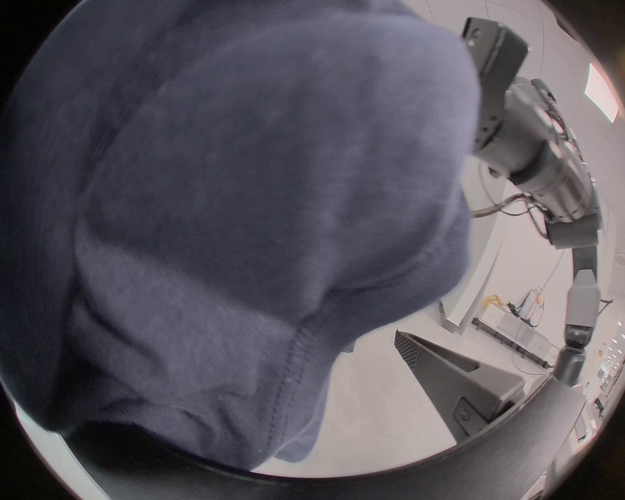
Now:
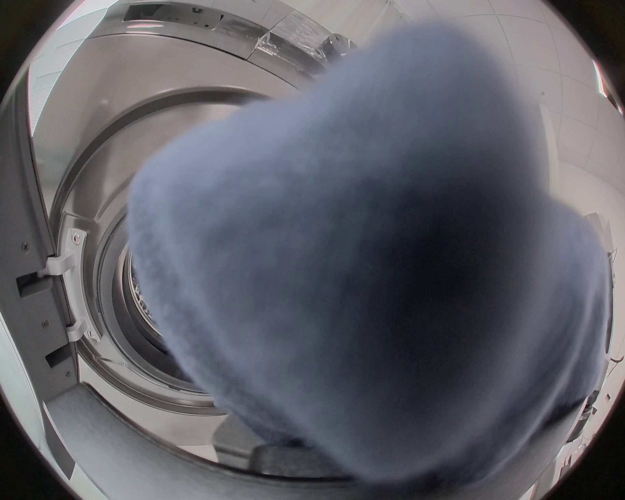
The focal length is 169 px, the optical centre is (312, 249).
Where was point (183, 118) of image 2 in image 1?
out of view
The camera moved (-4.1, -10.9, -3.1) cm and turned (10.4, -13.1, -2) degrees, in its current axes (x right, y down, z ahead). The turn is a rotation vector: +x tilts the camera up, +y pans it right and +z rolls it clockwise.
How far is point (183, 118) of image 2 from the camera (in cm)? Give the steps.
Match in image 1: out of view, so can't triangulate
Estimated depth ≈ 9.5 cm
